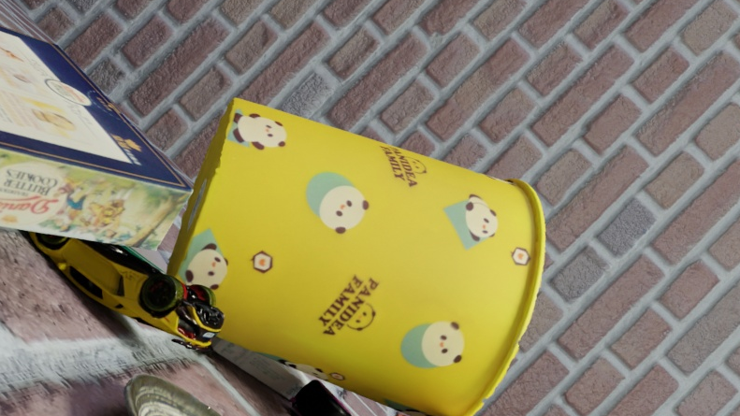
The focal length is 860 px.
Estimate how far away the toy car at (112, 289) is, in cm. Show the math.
Opposite edges: (26, 233), (220, 330)
Physical size ≈ 14.2 cm
Size in the image = sqrt((220 - 26)^2 + (330 - 233)^2) = 217 px
Depth = focal length * physical size / size in the image = 860 * 14.2 / 217 = 56.3 cm
